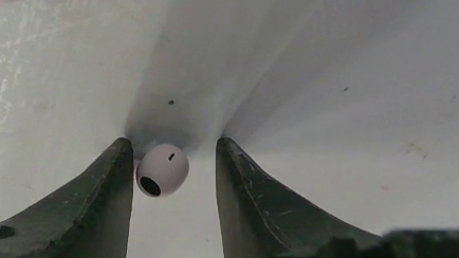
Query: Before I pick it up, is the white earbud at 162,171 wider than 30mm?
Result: No
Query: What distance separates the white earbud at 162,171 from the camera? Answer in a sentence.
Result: The distance between the lens and the white earbud at 162,171 is 140mm.
